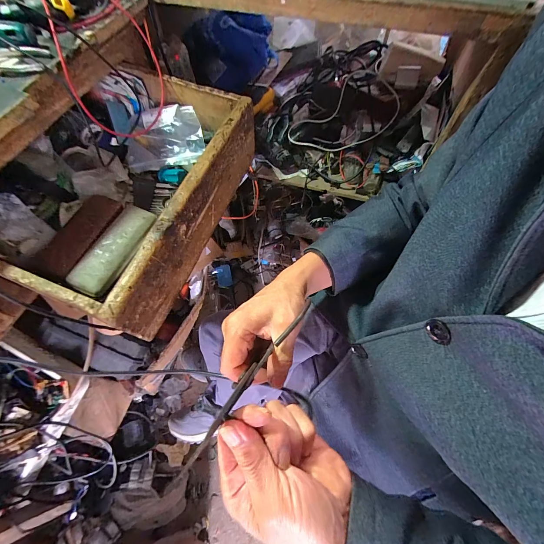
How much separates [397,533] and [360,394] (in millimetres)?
154

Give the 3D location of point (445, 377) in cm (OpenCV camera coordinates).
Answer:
(13.9, 8.4, 22.1)

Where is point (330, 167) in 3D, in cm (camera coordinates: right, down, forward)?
(16.1, -28.7, 75.6)

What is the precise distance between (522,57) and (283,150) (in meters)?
0.58

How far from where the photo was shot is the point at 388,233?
0.37m

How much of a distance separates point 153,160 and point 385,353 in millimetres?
472

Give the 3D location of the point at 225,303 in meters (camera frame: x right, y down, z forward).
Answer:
(-0.176, 0.117, 1.046)

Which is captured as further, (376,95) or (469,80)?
(376,95)

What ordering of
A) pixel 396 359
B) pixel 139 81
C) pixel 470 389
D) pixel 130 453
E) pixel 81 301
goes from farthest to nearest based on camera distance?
pixel 130 453 → pixel 139 81 → pixel 81 301 → pixel 396 359 → pixel 470 389

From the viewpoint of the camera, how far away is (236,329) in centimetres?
27.8

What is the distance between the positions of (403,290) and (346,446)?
27.9cm

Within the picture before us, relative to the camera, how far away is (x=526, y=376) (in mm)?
161

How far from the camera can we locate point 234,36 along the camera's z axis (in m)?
0.71

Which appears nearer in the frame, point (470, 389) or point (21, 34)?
point (470, 389)

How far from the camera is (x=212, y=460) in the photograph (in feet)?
2.82

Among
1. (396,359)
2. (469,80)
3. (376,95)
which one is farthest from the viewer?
(376,95)

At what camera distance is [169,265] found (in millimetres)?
379

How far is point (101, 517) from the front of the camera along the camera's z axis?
73.3 centimetres

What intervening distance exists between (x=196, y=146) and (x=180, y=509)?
37.07 inches

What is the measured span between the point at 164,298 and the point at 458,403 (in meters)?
0.36

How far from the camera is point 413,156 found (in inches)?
25.84

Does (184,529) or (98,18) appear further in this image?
(184,529)

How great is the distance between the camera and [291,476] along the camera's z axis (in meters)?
0.20
